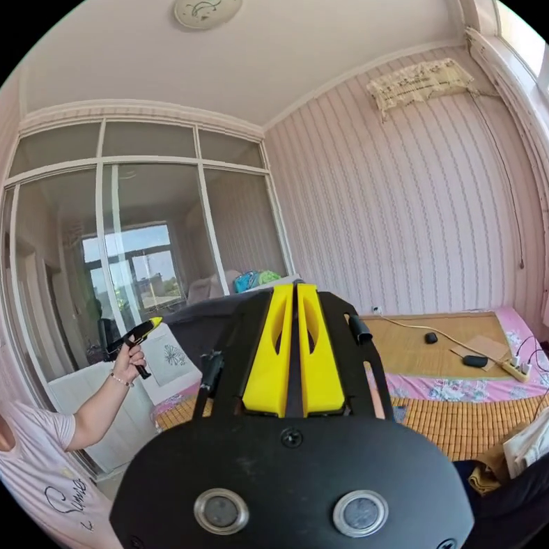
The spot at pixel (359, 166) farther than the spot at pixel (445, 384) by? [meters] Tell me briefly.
About 0.9 m.
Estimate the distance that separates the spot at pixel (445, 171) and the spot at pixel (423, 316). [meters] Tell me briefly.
Somewhere around 1.2 m.
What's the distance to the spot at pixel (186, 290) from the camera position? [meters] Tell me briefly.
I'd say 1.6 m.
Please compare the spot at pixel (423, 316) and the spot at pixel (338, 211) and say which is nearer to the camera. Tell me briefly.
The spot at pixel (423, 316), I think.
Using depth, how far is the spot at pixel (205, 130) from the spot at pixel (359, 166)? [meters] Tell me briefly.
Estimated: 1.5 m.
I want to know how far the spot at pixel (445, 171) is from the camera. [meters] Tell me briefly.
Roughly 1.0 m from the viewpoint.
